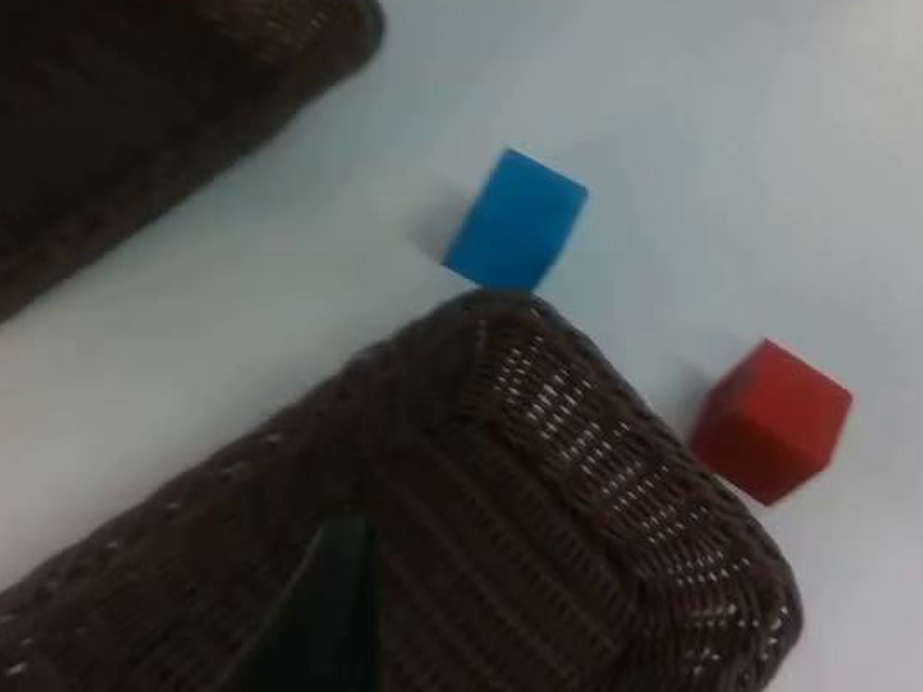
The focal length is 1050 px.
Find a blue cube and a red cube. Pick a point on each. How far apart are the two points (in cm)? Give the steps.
Blue cube: pixel (519, 219), depth ~ 50.8 cm
Red cube: pixel (774, 417), depth ~ 48.2 cm
Gap in the image plane ~ 14.5 cm
Depth gap = 50.8 - 48.2 = 2.6 cm
Straight-line distance = sqrt(gap in the image plane**2 + depth gap**2) = sqrt(14.5**2 + 2.6**2) = 14.7 cm
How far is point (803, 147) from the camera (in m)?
0.675
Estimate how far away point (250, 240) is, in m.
0.524
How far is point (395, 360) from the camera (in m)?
0.431
